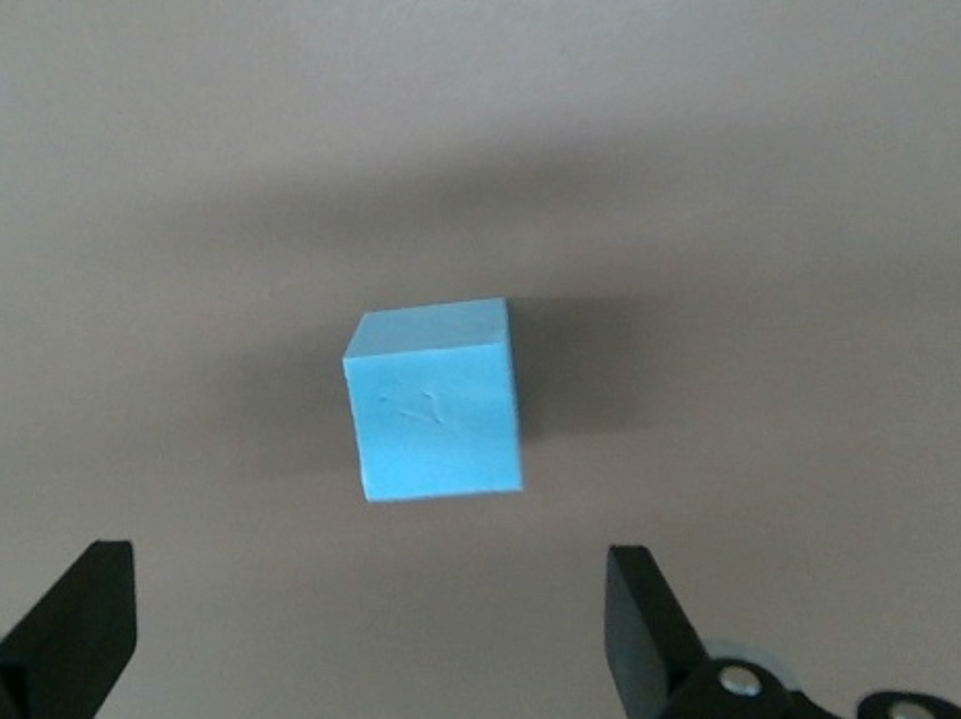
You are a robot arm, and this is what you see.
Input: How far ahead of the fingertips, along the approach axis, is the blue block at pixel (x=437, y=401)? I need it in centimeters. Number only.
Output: 13.9
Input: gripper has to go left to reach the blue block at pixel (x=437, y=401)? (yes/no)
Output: no
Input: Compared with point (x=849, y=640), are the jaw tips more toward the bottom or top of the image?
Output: top
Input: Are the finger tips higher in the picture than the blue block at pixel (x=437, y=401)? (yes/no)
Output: no
